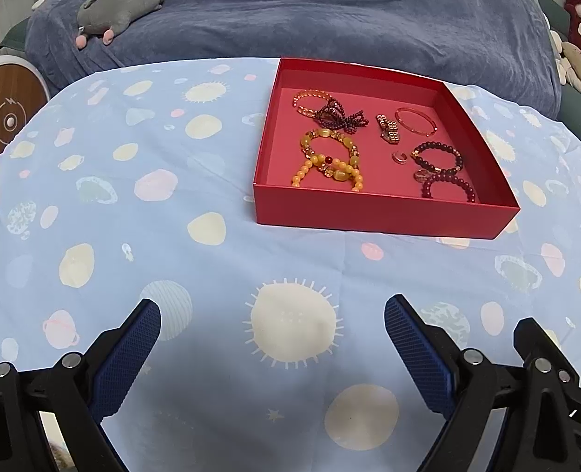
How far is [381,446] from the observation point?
0.15 meters

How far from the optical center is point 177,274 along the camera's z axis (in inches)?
8.28

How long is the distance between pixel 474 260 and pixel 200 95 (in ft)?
1.30

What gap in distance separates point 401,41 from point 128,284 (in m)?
0.97

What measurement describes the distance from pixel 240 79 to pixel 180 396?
1.361ft

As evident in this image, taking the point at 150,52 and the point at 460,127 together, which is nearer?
the point at 460,127

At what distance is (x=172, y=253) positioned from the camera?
220mm

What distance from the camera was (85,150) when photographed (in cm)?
29.1

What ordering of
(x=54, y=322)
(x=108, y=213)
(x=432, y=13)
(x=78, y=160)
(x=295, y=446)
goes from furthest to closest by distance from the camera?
(x=432, y=13) > (x=78, y=160) > (x=108, y=213) > (x=54, y=322) > (x=295, y=446)

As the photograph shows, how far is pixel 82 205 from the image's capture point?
242 mm

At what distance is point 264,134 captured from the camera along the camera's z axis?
236 millimetres

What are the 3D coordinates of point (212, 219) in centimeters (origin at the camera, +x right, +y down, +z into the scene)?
(-6.7, -1.4, 24.0)

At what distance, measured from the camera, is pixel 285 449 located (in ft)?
0.48

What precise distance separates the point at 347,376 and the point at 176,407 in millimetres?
117

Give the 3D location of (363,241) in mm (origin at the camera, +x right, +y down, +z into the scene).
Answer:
(61, 5, 232)

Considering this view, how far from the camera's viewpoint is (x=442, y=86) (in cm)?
33.0

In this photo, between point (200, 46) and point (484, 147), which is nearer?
point (484, 147)

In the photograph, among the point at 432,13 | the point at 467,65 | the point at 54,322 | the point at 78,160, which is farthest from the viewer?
the point at 432,13

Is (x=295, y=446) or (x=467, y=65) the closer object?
(x=295, y=446)

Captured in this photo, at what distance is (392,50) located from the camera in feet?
2.37

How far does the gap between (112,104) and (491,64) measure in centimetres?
115.9

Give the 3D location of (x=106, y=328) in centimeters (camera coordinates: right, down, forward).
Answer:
(-14.0, 7.4, 18.1)

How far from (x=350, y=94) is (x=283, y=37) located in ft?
1.77
